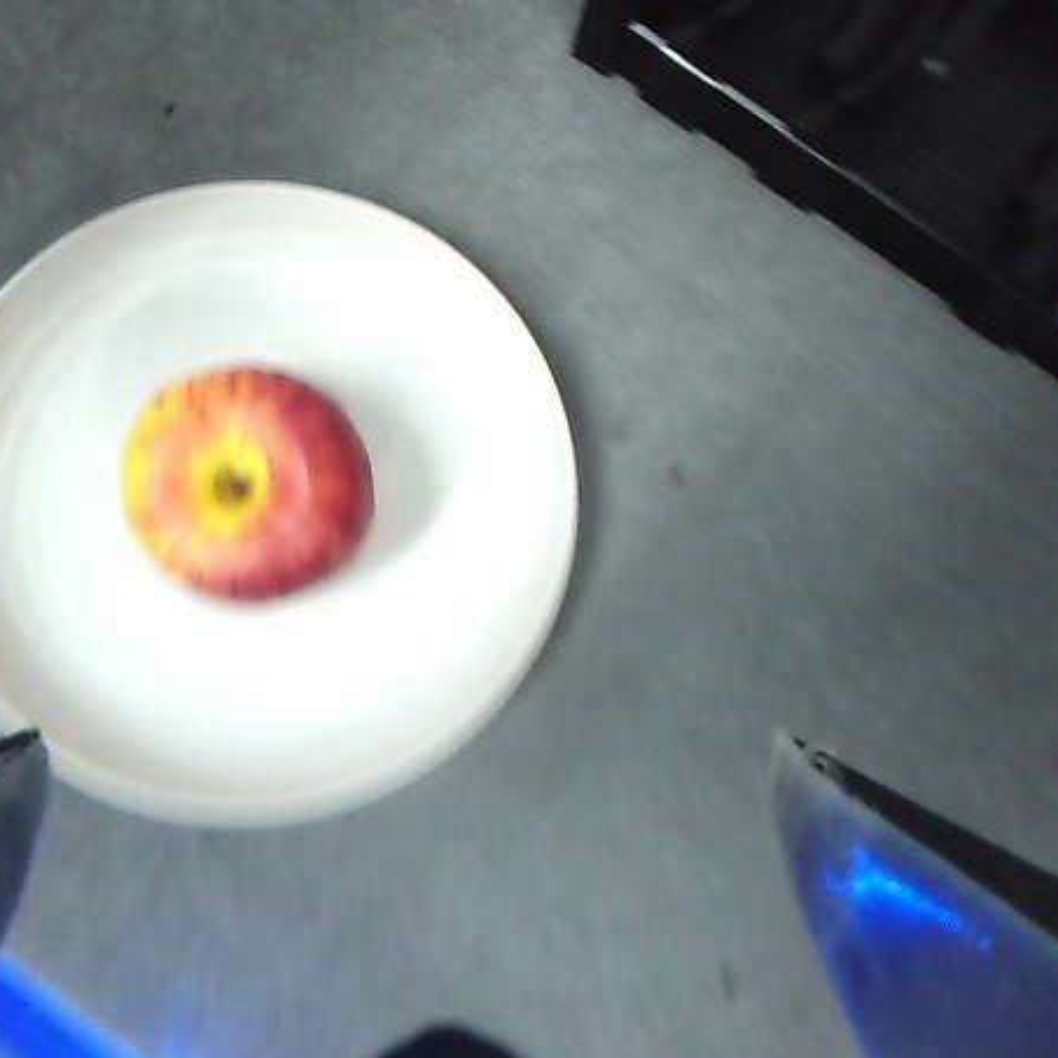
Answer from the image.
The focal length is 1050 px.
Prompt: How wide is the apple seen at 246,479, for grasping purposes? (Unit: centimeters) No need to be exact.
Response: 7 cm

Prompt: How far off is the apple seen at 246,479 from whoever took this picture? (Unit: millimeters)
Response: 282 mm

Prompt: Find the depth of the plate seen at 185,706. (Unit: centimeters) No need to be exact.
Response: 33 cm

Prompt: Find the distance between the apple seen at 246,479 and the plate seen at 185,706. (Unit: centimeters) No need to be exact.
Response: 9 cm

